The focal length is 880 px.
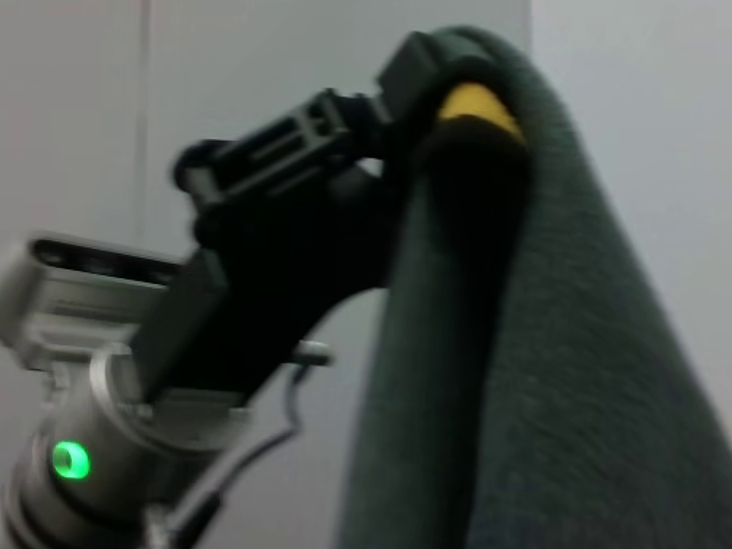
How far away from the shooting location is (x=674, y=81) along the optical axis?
0.703m

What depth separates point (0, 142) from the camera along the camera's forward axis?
72.1 cm

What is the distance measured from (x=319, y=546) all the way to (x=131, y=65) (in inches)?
17.37

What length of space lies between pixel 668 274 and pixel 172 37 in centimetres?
47.1

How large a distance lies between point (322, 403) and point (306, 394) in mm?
16

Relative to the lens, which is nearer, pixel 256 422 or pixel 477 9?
pixel 256 422

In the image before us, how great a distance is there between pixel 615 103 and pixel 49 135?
478 mm

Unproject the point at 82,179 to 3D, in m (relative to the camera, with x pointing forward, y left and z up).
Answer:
(0.739, 0.232, 0.078)

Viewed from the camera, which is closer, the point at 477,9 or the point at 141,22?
the point at 141,22

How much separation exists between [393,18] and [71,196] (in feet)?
1.195

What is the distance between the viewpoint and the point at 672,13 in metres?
0.713

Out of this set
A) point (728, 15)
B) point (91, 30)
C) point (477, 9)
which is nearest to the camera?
point (728, 15)

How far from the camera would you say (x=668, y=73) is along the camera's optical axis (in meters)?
0.712

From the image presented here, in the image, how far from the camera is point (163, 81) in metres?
0.783

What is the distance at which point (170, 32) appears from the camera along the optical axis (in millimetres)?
796

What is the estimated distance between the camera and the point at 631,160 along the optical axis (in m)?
0.742

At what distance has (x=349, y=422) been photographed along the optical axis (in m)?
0.780

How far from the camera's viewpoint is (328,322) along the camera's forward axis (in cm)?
79.1

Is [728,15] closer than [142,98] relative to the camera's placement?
Yes

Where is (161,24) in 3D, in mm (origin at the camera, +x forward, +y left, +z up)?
(795, 180, 222)

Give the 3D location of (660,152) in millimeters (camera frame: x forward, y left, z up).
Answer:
(709, -237, 98)

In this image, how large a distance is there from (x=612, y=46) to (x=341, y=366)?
0.372 metres

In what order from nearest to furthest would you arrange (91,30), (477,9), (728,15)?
(728,15), (91,30), (477,9)
